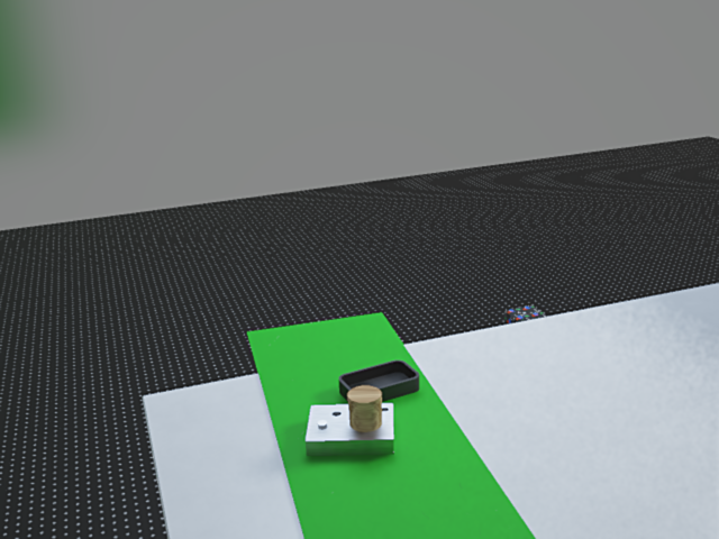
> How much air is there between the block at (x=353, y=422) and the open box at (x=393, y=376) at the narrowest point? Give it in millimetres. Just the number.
27
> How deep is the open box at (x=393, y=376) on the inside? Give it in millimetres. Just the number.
18
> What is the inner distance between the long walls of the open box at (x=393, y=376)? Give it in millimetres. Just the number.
55
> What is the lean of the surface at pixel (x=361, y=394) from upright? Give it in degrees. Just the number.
90
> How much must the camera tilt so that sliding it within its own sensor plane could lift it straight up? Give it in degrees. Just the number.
21
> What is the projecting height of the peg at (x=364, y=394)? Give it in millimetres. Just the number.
41
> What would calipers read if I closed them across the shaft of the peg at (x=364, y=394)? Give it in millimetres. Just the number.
42
